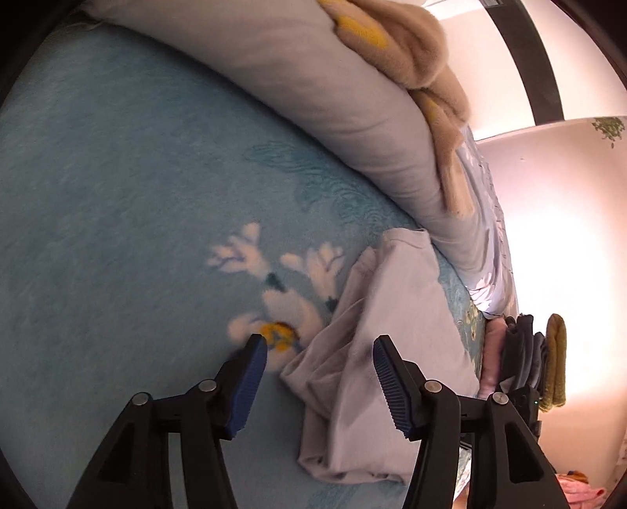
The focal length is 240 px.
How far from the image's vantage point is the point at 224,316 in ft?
0.332

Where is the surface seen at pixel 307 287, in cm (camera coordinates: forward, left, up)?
(13.5, 0.5, -0.7)

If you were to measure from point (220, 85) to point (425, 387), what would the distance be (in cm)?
18.3

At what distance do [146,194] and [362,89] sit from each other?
0.418 ft

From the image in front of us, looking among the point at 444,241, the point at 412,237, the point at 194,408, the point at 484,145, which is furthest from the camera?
the point at 484,145

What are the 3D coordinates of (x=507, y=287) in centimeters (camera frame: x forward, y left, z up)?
(45.6, -47.1, -3.1)

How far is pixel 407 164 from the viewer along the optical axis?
0.497 ft

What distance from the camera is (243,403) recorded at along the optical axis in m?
0.076

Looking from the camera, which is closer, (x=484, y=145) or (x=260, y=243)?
(x=260, y=243)

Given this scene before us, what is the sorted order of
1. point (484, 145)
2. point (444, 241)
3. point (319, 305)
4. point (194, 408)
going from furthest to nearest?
point (484, 145) → point (444, 241) → point (319, 305) → point (194, 408)

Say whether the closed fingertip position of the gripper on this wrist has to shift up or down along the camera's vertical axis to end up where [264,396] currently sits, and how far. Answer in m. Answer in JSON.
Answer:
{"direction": "down", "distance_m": 0.026}

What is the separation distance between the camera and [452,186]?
18.1 centimetres

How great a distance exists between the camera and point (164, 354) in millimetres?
80

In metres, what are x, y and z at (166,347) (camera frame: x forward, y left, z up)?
(0.081, 0.061, -0.029)

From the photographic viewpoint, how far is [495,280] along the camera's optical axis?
1.233 ft

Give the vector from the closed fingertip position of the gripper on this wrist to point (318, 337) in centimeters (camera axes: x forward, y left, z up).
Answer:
(-0.3, -0.1, 0.1)

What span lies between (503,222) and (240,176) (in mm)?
1164

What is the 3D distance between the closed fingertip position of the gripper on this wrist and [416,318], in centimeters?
7.9

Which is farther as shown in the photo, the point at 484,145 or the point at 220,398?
the point at 484,145

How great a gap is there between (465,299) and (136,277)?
0.414 m

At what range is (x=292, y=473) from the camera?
0.352ft

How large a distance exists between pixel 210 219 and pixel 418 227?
0.652ft

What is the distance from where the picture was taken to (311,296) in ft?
0.448

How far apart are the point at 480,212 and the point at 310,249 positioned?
0.290 metres

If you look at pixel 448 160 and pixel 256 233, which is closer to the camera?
pixel 256 233

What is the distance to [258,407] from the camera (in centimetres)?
10.4

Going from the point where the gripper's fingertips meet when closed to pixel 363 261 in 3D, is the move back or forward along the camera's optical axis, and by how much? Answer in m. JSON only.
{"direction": "forward", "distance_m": 0.032}
